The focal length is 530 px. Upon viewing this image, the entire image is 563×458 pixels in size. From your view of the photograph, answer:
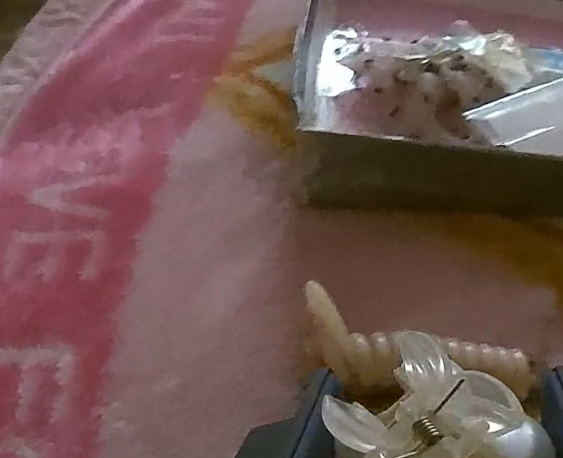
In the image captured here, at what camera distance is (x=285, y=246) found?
20.8cm

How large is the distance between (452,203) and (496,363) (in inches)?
3.34

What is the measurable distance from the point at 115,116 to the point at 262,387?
177 mm

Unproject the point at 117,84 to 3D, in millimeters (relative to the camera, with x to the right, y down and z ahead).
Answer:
(-102, -84, 296)

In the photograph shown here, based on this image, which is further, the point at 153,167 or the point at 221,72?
the point at 221,72

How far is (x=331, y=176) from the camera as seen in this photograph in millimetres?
211

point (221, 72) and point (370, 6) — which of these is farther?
point (370, 6)

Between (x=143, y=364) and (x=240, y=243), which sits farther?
(x=240, y=243)

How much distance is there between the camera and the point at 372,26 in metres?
0.331

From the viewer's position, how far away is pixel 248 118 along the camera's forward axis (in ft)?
0.875

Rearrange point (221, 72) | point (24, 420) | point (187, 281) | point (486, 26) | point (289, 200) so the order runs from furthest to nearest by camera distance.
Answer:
1. point (486, 26)
2. point (221, 72)
3. point (289, 200)
4. point (187, 281)
5. point (24, 420)

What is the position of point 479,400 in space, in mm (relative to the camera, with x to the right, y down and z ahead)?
(37, 34, 93)

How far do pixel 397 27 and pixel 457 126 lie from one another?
0.131 m

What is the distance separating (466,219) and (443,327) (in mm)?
58

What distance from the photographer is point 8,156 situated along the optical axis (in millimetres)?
256

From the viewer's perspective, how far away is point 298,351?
0.577ft

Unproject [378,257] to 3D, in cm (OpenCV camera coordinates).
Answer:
(3.8, 1.1, 20.3)

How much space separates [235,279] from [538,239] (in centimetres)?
12.8

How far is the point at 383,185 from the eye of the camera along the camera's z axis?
0.211 meters

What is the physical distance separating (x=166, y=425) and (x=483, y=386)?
0.106m

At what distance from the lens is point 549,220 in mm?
214

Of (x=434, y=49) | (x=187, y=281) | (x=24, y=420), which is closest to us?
(x=24, y=420)

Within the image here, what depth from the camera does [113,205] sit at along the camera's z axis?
227 mm
